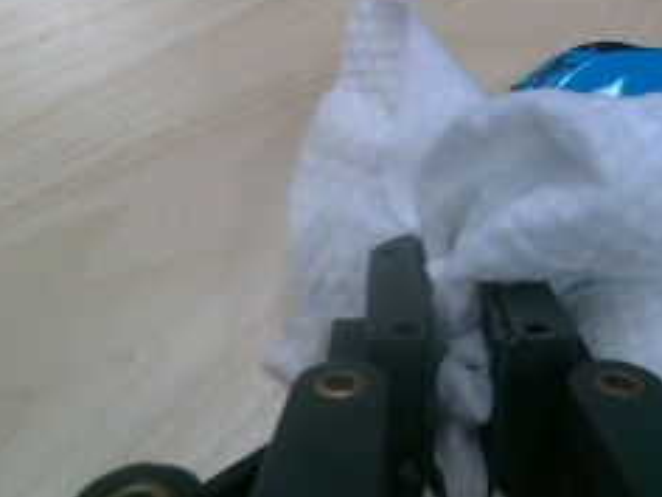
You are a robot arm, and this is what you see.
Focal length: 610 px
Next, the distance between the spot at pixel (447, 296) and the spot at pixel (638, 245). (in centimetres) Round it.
Roughly 3 centimetres in a straight line.

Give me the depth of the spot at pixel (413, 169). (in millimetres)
Roughly 98 millimetres from the viewpoint.

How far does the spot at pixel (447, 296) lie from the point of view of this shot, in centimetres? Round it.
9 centimetres from the camera.

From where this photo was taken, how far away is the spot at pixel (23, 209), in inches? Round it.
It's 5 inches away.

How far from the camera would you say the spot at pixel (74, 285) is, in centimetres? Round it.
11 centimetres.

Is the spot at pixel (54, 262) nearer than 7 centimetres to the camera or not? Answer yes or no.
No.

